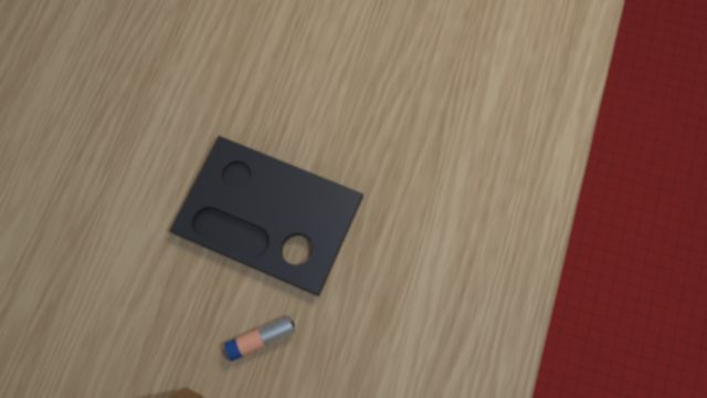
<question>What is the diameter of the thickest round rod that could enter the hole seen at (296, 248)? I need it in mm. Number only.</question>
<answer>24</answer>
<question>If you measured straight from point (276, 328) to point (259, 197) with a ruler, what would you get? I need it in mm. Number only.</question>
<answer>100</answer>
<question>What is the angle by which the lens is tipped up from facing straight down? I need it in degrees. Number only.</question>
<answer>16</answer>
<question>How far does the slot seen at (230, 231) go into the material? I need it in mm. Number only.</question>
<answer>7</answer>
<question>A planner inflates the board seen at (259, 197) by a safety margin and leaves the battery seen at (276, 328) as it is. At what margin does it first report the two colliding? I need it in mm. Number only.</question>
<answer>22</answer>
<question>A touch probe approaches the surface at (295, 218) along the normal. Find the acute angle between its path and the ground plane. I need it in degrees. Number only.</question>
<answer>90</answer>
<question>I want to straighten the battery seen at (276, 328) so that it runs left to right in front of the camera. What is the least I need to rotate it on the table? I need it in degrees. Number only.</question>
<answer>24</answer>
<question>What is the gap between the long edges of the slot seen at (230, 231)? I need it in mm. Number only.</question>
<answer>25</answer>
